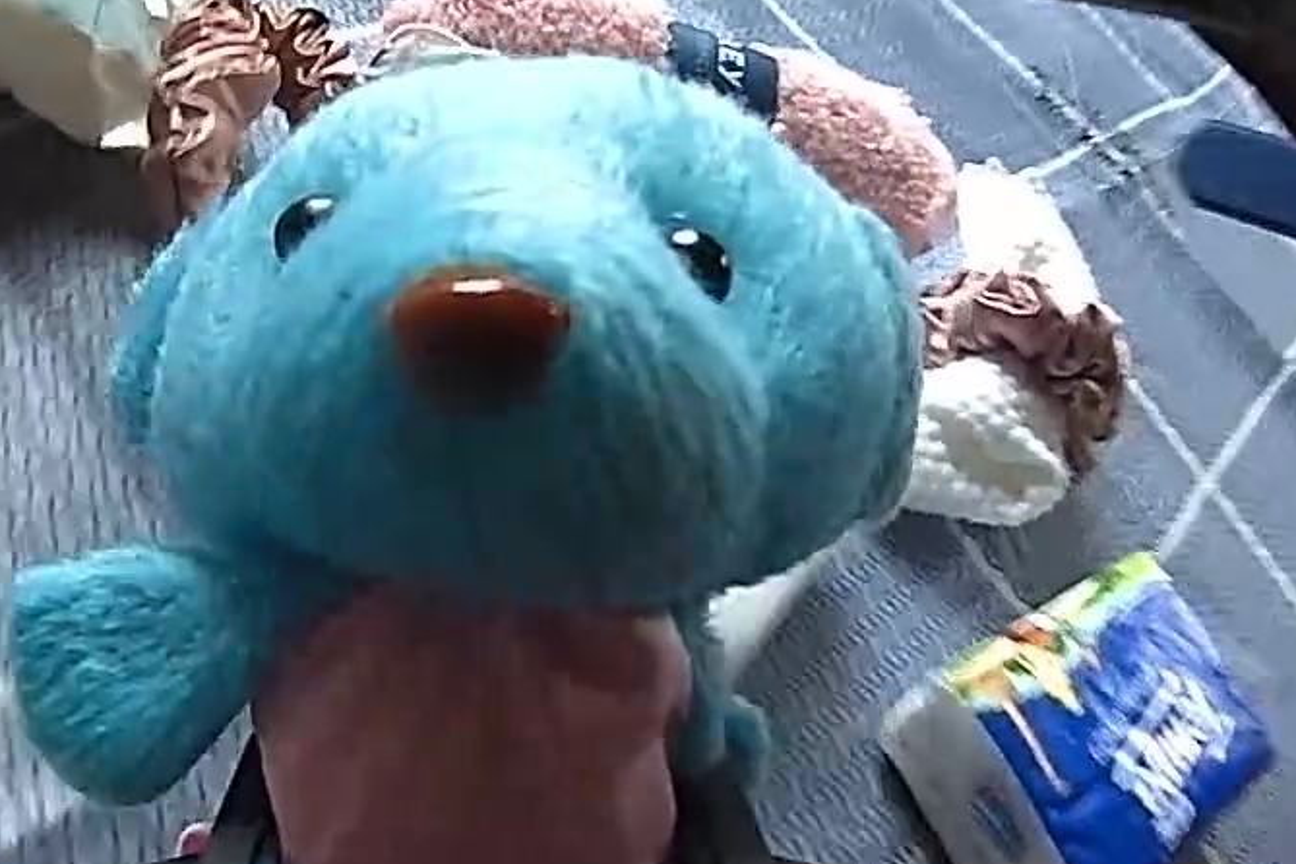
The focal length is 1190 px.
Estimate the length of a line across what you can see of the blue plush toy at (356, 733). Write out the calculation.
Physical size ≈ 6.0 cm
Opposite edges: (11, 627), (670, 830)
Apparent size = √((670 - 11)² + (830 - 627)²) = 690 px
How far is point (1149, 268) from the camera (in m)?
0.352
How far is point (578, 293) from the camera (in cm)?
8.0
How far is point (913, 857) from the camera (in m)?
0.194
